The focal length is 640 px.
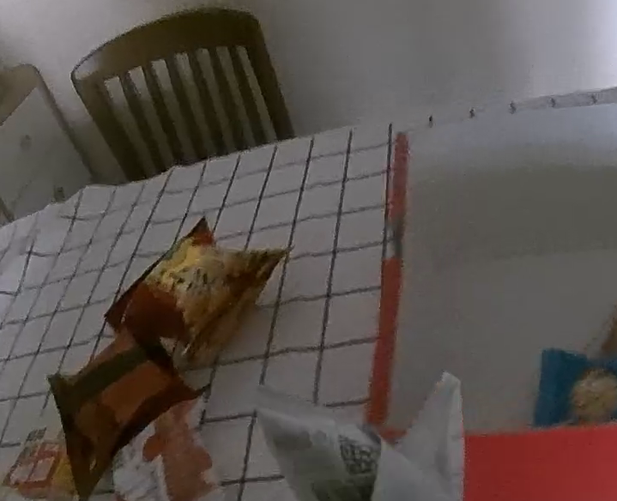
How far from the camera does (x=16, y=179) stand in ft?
3.808

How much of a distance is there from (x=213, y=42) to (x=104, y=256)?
666 mm

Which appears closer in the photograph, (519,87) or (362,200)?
(362,200)

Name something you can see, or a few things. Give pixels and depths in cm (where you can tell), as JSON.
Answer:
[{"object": "blue packet", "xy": [614, 385], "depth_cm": 26.8}, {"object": "silvery white packet", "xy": [384, 473]}, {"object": "wooden chair", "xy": [185, 81], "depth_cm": 126.0}]

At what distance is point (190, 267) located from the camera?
0.420 meters

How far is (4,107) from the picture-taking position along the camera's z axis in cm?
119.2

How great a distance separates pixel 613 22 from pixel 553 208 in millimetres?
952

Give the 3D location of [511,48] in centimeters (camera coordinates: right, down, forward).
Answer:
(38.4, -41.6, 118.5)

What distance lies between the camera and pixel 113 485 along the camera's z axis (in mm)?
379

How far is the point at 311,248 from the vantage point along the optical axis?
497 mm

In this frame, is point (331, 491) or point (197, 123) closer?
point (331, 491)

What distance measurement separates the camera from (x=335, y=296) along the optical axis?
0.446 meters

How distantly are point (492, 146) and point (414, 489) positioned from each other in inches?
11.23

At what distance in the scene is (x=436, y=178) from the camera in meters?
0.384

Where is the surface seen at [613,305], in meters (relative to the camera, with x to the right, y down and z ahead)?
(0.184, 0.028, 0.356)

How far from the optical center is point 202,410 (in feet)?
1.324

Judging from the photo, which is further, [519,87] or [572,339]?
[519,87]

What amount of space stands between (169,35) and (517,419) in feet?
3.529
